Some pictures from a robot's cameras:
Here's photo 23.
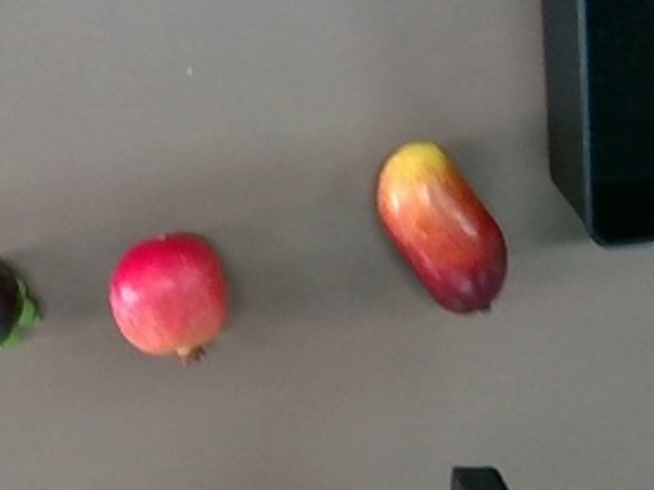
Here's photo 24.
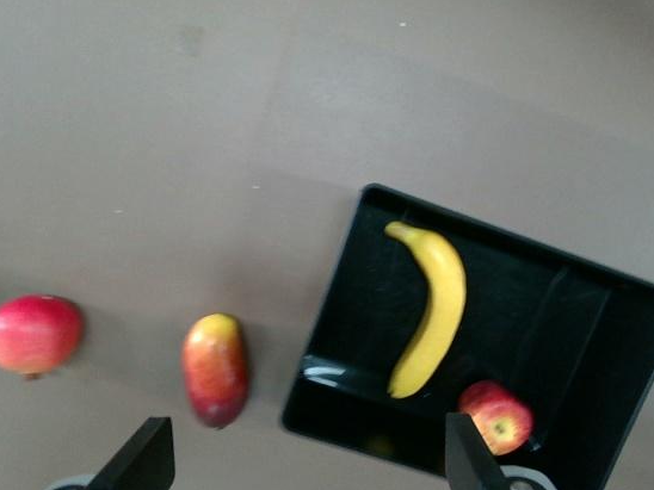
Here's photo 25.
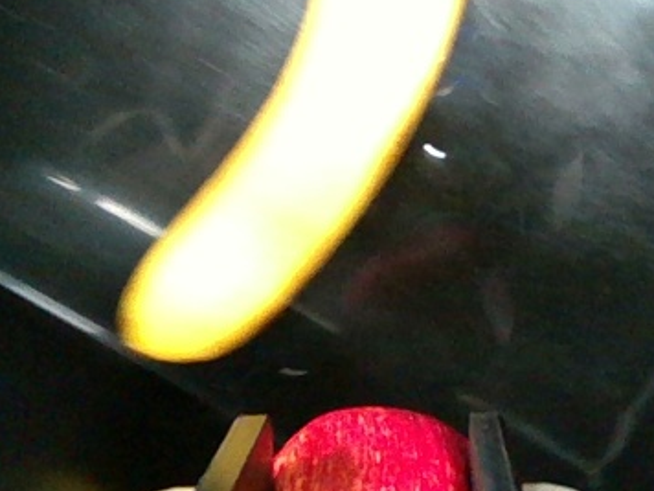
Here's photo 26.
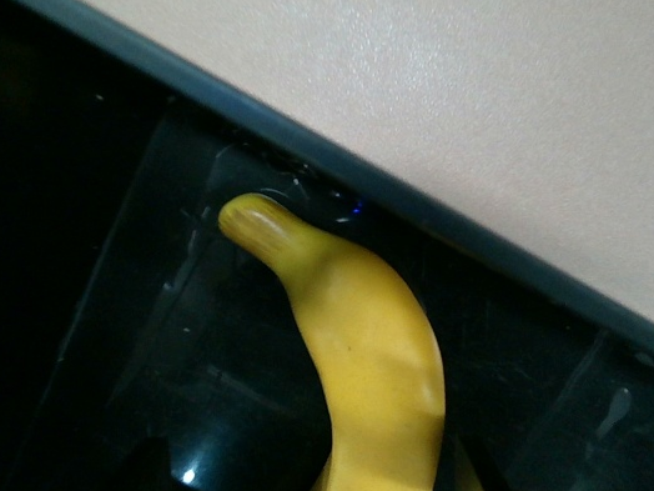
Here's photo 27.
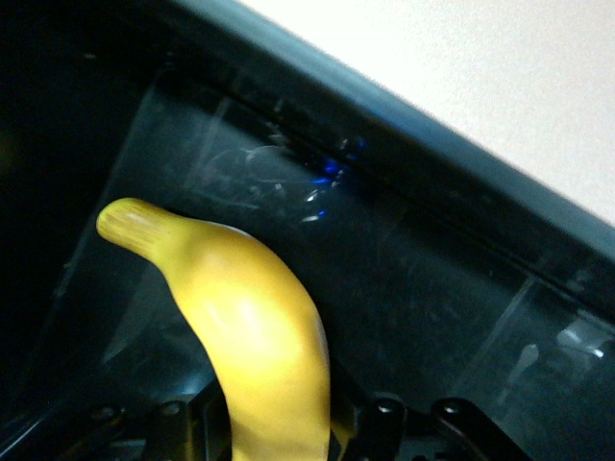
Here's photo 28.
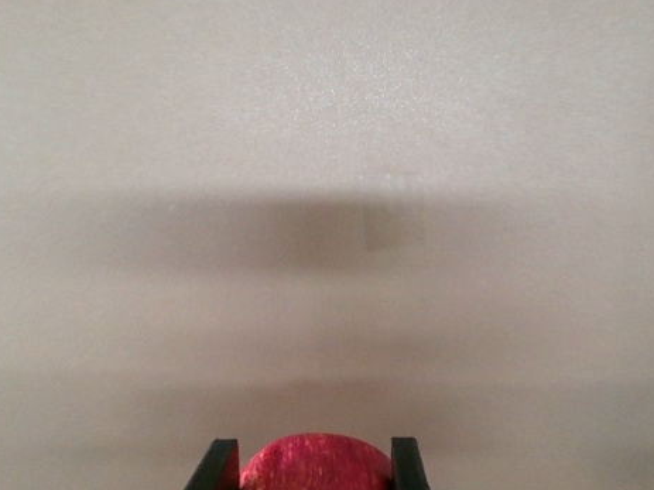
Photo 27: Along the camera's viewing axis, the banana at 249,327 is 10.4 cm out.
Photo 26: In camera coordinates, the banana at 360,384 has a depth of 13.3 cm.
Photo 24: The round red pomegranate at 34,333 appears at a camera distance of 44.5 cm.
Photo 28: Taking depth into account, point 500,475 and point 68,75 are 23.2 cm apart.
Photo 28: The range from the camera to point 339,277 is 21.4 cm.
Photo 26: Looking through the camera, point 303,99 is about 15.4 cm away.
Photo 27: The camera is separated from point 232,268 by 10.9 cm.
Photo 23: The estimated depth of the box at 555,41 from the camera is 57.9 cm.
